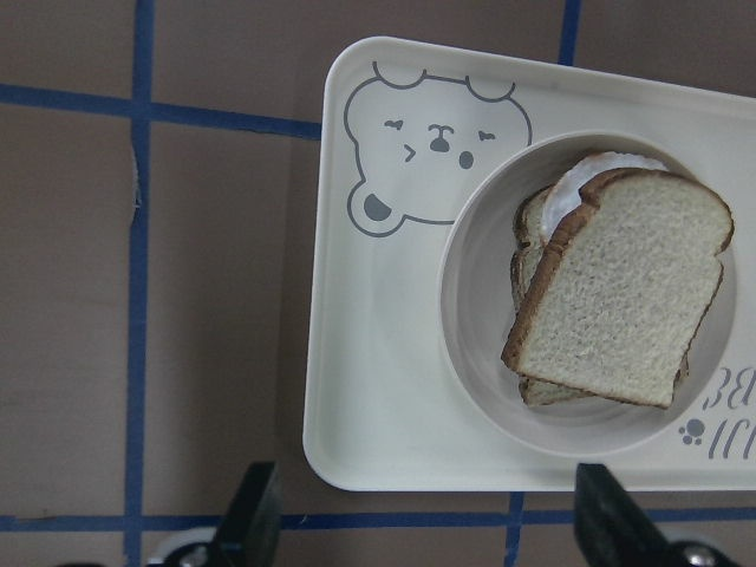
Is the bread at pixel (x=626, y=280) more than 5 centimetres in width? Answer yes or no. yes
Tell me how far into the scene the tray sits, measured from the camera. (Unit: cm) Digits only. 34.2
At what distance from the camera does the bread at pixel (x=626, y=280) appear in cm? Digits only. 29.9
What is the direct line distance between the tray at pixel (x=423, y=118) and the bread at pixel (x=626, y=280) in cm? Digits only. 15.4
